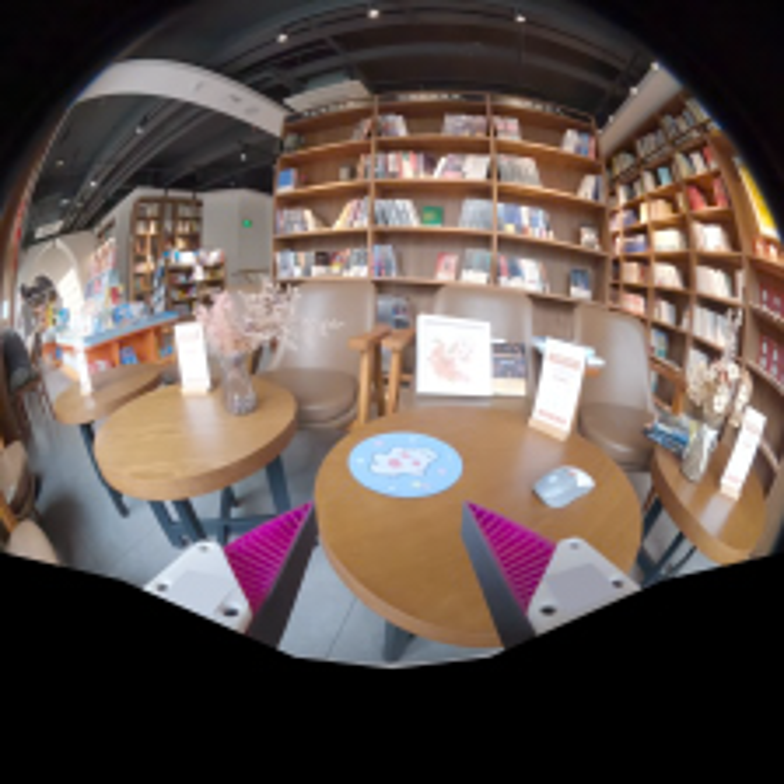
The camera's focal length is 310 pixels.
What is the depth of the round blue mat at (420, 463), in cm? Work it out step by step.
True span ≈ 20.4 cm
Opposite edges: (348, 463), (460, 463)
Span in pixels = 460 - 348 = 112 px
Distance from the camera = focal length · true span / span in pixels = 310 · 20.4 / 112 = 56.5 cm
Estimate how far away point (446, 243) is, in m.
2.149
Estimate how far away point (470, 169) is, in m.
1.620
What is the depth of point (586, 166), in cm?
143.0
